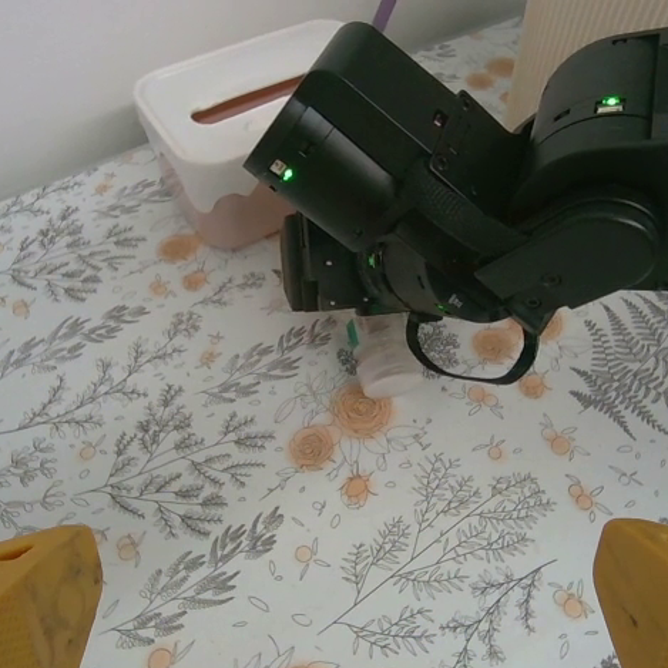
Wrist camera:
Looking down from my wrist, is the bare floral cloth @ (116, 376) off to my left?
yes
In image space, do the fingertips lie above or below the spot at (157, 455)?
below
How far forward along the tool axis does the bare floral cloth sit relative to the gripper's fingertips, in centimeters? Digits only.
26.2
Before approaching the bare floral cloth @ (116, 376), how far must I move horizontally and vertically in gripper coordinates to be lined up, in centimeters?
15.4 left, 11.2 down
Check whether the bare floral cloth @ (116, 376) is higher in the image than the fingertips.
yes
